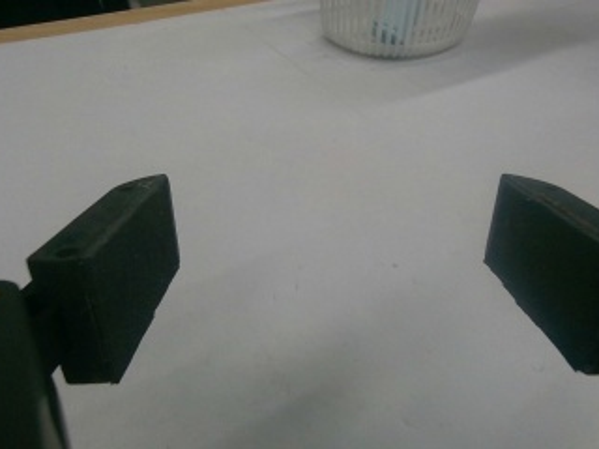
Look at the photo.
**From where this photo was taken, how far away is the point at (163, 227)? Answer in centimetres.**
I'd estimate 10 centimetres.

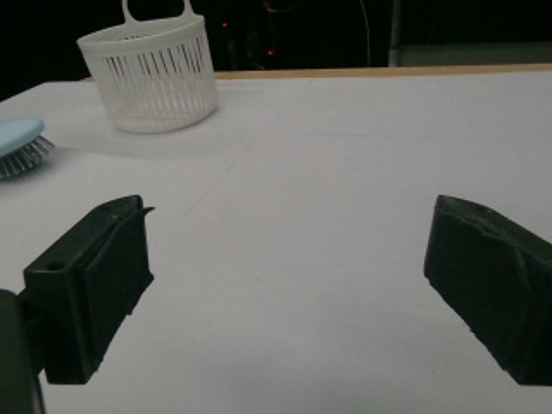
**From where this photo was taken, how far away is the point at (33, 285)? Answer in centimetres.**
I'd estimate 6 centimetres.

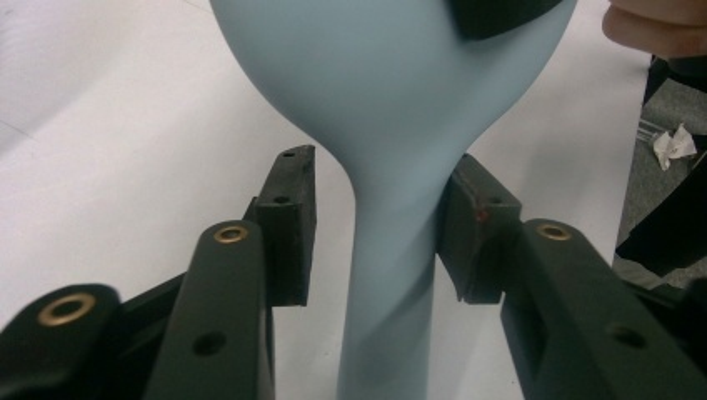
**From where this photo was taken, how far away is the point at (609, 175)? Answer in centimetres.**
I'd estimate 20 centimetres.

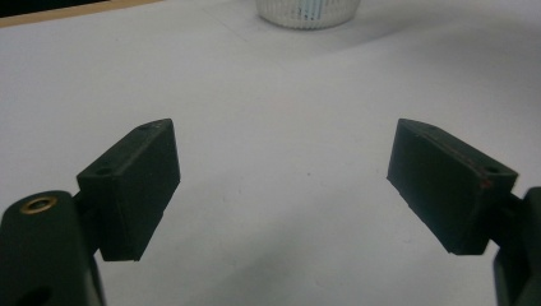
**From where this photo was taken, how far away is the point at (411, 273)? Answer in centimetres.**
I'd estimate 13 centimetres.

